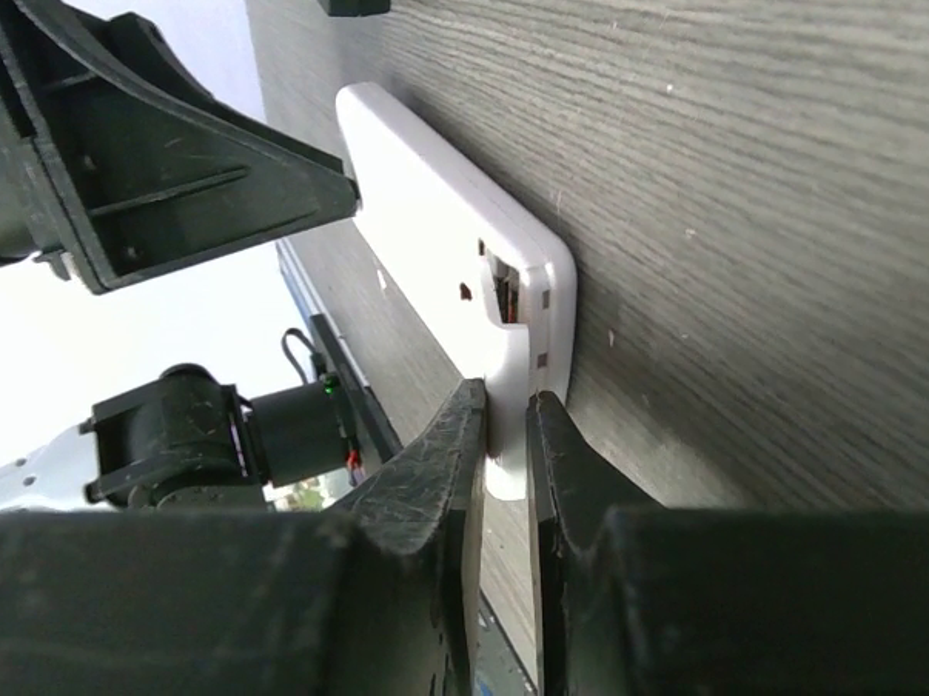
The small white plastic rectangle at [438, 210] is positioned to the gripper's left.
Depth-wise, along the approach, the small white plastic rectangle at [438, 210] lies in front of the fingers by 2 in.
